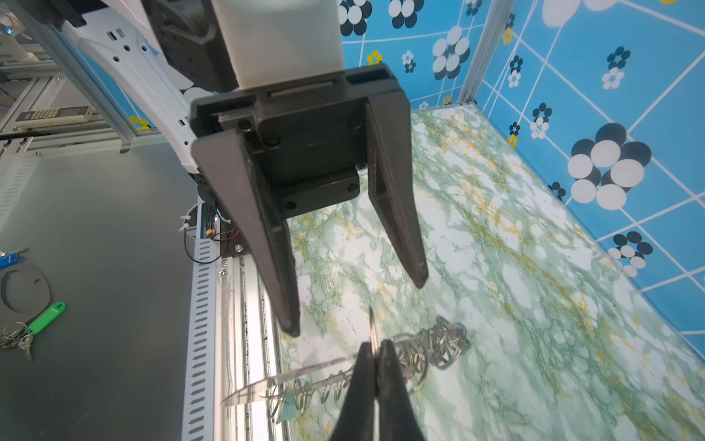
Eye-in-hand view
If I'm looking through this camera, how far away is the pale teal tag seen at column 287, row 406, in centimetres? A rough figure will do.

36

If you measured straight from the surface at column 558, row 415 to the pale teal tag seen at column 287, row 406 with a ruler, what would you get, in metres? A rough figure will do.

0.41

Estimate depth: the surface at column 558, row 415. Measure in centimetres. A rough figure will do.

38

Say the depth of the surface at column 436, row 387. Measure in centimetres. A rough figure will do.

39

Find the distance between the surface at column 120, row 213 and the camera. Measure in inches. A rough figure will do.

20

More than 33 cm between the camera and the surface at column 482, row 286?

yep

